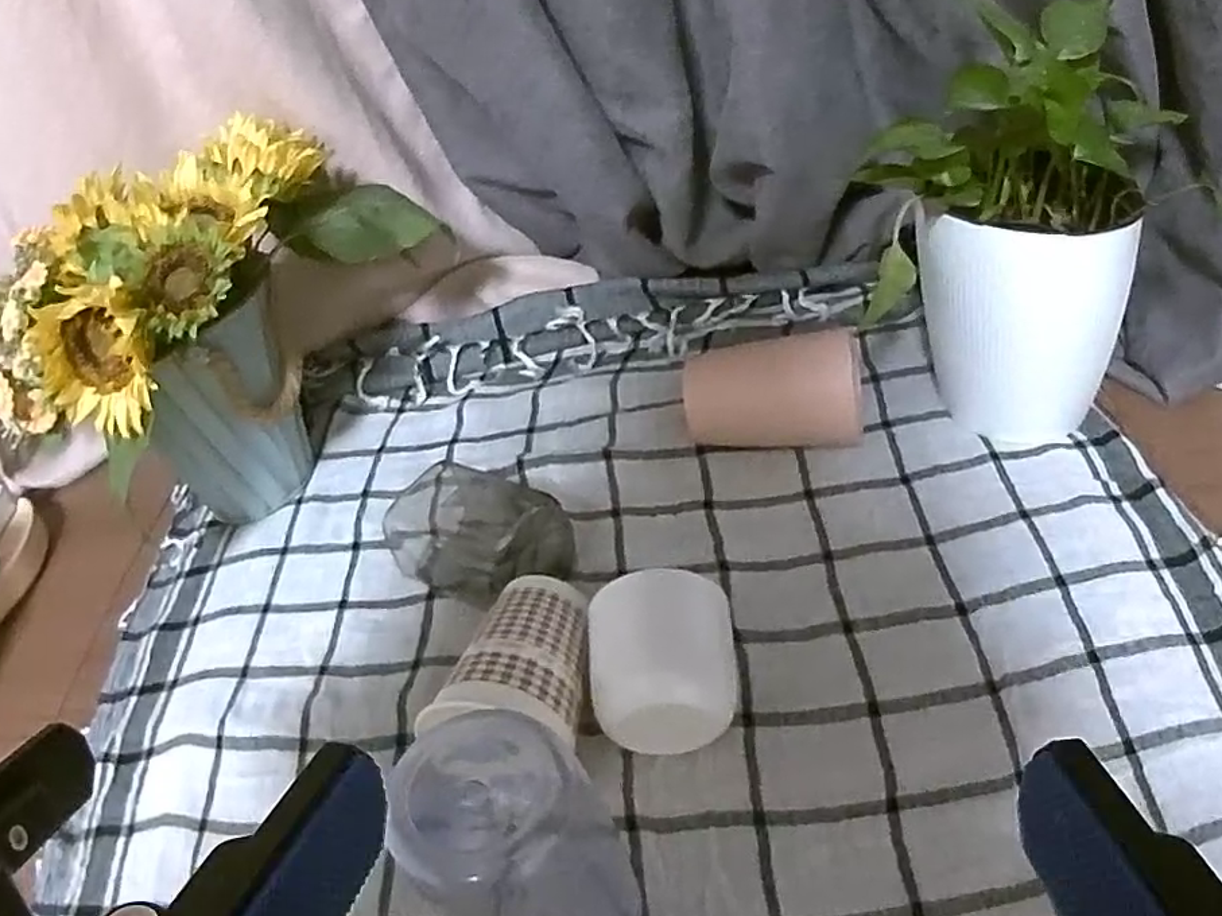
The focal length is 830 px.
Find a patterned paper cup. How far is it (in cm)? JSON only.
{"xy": [518, 667], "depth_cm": 34.5}
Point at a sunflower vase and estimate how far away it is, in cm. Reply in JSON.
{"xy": [225, 391], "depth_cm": 47.4}
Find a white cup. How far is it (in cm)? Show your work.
Location: (663, 663)
Endpoints: (658, 568), (668, 756)
Span in the image = sqrt((668 - 658)^2 + (756 - 568)^2) = 188 px
Actual span ≈ 8.4 cm
Depth = focal length * actual span / span in the image = 830 * 8.4 / 188 = 37.1 cm
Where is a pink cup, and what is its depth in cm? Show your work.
Location: (771, 391)
Endpoints: (682, 393), (859, 387)
Span in the image = sqrt((859 - 682)^2 + (393 - 387)^2) = 177 px
Actual span ≈ 10.8 cm
Depth = focal length * actual span / span in the image = 830 * 10.8 / 177 = 50.6 cm
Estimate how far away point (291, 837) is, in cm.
8.5
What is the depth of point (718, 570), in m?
0.455
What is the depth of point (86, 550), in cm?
57.1
